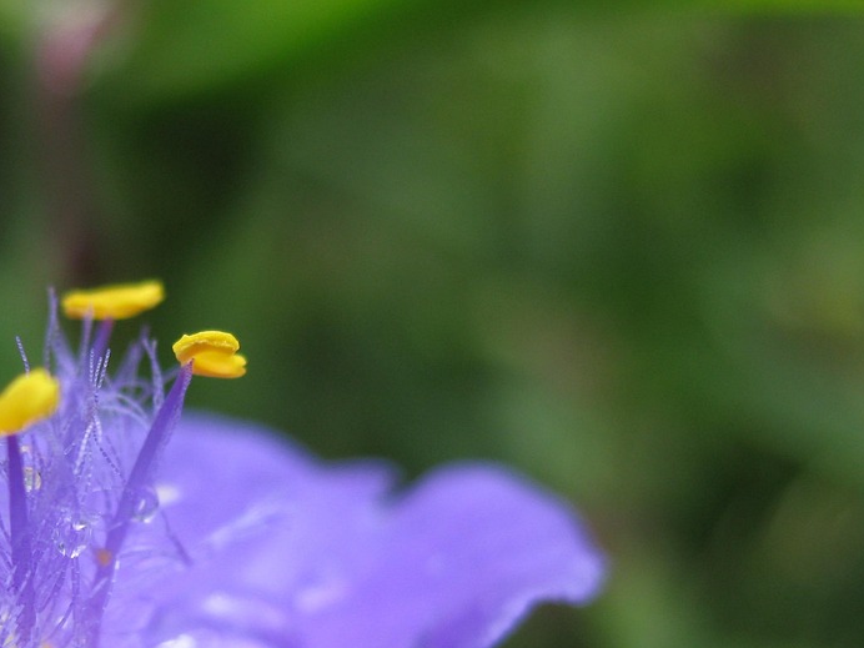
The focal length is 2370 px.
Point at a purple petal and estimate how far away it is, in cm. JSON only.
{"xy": [327, 587], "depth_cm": 5.9}
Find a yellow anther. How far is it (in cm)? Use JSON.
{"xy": [8, 410], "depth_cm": 5.1}
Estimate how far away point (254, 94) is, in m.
0.08
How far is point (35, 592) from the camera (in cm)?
5.4
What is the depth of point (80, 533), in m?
0.06
